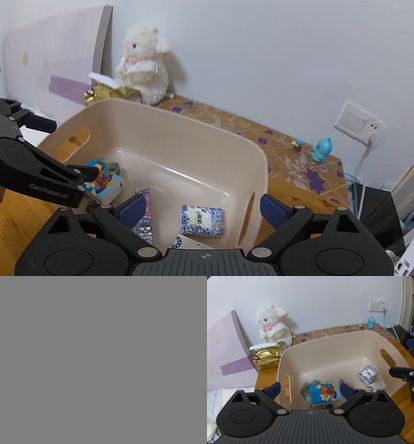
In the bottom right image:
Of the beige plastic bin seen at (336, 343) and the blue cartoon-bear tissue pack seen at (325, 392), the one nearer the lens is the blue cartoon-bear tissue pack.
The surface at (331, 356) has a depth from the camera of three hundred three millimetres.
Relative to the camera, the gold foil box seen at (266, 357) sits at a depth of three hundred sixty millimetres.
As far as I can tell, the white plush cat seen at (274, 323) is three hundred eighty-five millimetres from the camera.
